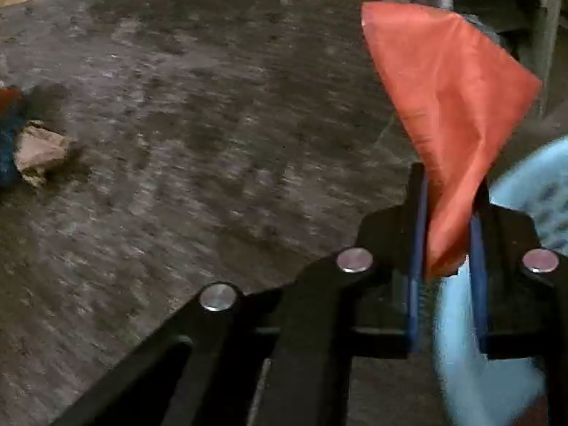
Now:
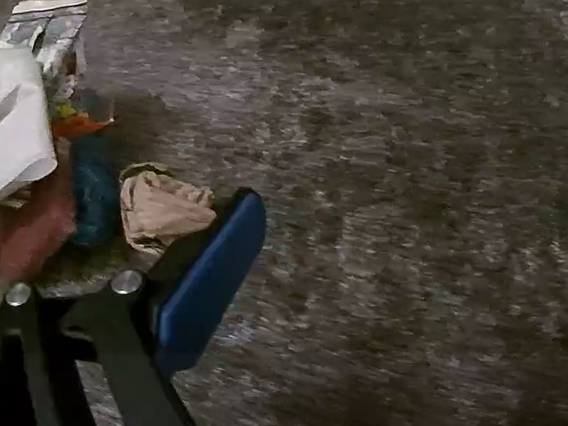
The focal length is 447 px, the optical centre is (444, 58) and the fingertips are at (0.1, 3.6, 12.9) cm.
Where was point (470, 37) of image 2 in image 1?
[290, 5]
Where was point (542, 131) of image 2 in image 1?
[310, 76]
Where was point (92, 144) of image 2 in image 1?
[14, 120]
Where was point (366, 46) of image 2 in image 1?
[207, 24]
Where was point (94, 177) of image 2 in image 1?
[8, 138]
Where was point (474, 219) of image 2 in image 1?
[231, 147]
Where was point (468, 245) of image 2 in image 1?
[218, 166]
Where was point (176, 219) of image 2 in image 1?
[39, 153]
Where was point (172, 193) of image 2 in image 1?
[45, 139]
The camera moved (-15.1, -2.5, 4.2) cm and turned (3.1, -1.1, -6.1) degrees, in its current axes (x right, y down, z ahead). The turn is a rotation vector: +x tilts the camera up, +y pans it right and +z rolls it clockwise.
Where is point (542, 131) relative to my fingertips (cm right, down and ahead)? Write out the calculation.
Same point in image 1: (310, 76)
Lens distortion: small
Without the rotation = (310, 76) rotated by (-3.1, 1.1, 6.1) degrees = (316, 86)
Parallax in x = 316 − 542 = -226 px
Pixels from centre = 316 − 444 = -128 px
Depth = (focal length × move right − pixels from centre × move ahead) ÷ parallax = (447 × (-15.1) − (-128) × 4.2) ÷ (-226) = (-6749.7 − (-537.6)) ÷ (-226) = -6212.1 ÷ (-226) = 27.5 cm
Right of the camera ≈ 6.2 cm
Down from the camera ≈ 4.6 cm
Offset = (right, down, depth) − fingertips = (6.2, 4.6, 27.5) − (0.1, 3.6, 12.9) = (6.1, 1.0, 14.6) cm
Between the fingers? no
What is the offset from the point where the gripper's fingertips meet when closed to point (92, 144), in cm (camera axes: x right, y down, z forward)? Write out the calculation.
Same point in image 1: (14, 120)
Lens distortion: too large to triangulate
Depth ≈ 19.3 cm
Right of the camera ≈ -20.1 cm
Down from the camera ≈ 4.9 cm
Offset = (right, down, depth) − fingertips = (-20.1, 4.9, 19.3) − (0.1, 3.6, 12.9) = (-20.2, 1.3, 6.4) cm
Between the fingers? no
